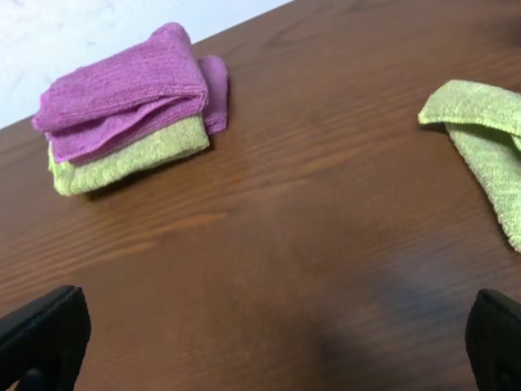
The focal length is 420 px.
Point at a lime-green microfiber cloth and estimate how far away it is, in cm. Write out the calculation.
Position in the image: (177, 141)
Endpoints: (52, 172), (208, 139)
Apparent size = sqrt((208 - 52)^2 + (172 - 139)^2) = 159 px
Physical size: about 14.1 cm
Distance = focal length * physical size / apparent size = 420 * 14.1 / 159 = 37.2 cm
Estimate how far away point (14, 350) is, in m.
0.070
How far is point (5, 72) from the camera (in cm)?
57.9
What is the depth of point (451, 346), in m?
0.210
